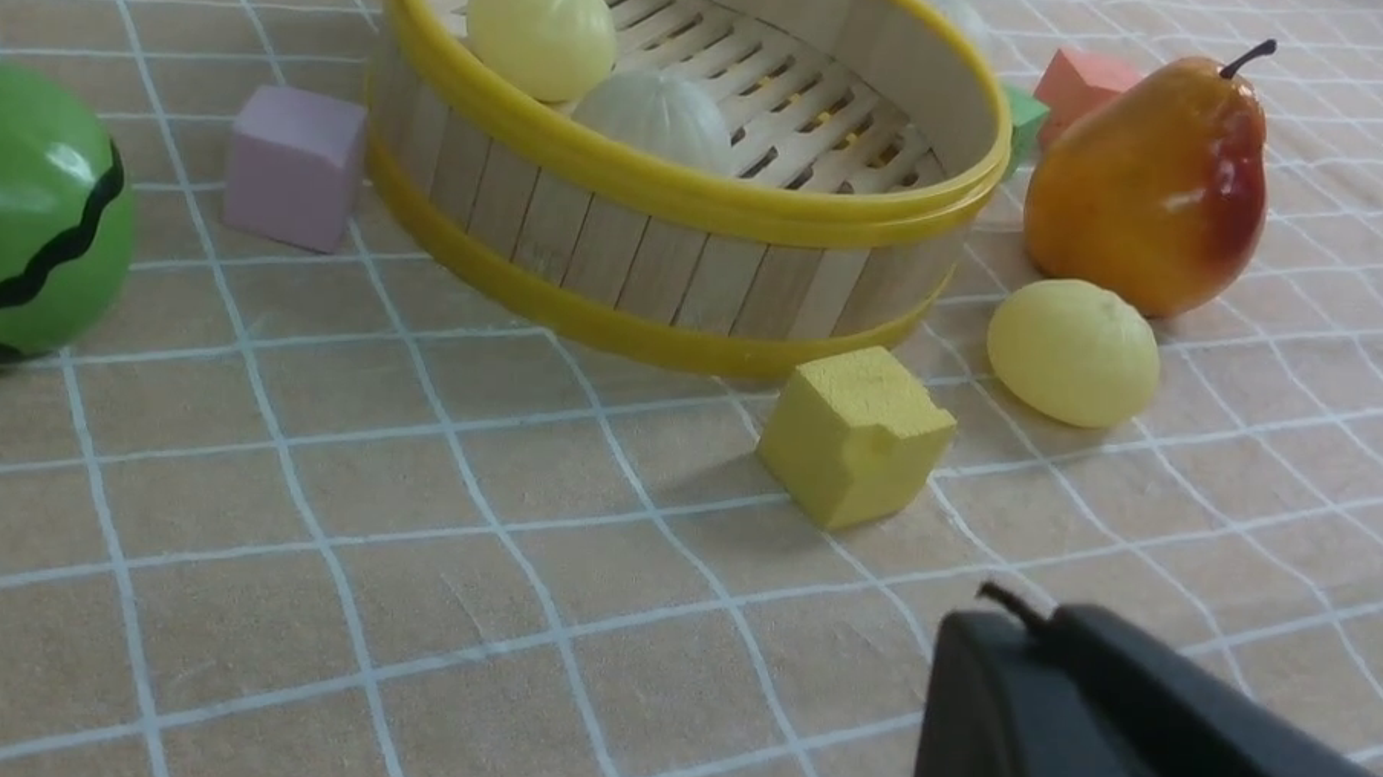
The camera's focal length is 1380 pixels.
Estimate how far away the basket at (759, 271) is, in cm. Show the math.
Real size ≈ 19.6 cm
Opposite edges: (382, 33), (969, 228)
Size in the image = √((969 − 382)² + (228 − 33)²) = 619 px
Distance = focal length × real size / size in the image = 1380 × 19.6 / 619 = 43.7 cm
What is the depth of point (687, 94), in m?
0.435
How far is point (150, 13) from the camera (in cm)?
51.6
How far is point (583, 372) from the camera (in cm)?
42.0
